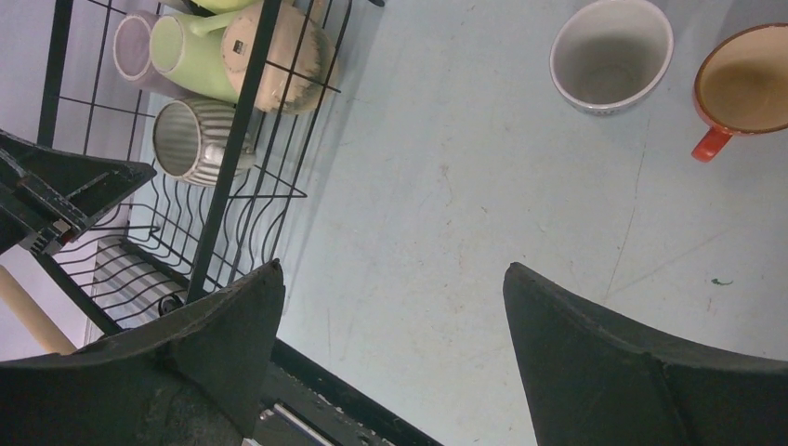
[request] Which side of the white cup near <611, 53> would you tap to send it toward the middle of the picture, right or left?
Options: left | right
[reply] right
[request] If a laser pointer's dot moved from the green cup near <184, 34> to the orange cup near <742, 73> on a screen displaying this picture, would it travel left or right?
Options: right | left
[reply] right
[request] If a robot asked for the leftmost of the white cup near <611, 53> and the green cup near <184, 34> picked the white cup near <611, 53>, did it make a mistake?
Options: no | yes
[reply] yes
